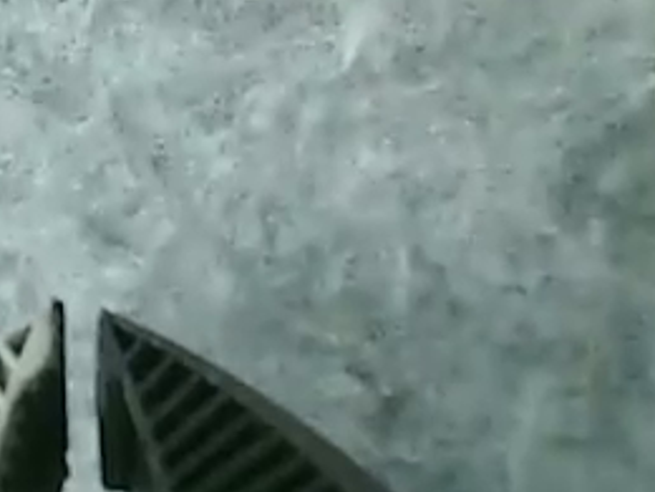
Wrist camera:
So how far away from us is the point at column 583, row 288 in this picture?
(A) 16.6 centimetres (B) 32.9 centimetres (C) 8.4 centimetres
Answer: (A)
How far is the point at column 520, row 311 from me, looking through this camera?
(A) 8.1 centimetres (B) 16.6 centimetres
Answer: (B)
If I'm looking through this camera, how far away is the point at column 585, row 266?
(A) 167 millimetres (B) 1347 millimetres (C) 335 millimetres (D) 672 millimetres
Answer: (A)
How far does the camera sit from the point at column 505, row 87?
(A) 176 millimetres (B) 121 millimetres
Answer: (A)
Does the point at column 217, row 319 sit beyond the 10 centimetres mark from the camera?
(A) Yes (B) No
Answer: (A)
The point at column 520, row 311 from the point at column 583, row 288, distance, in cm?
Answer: 0.9 centimetres
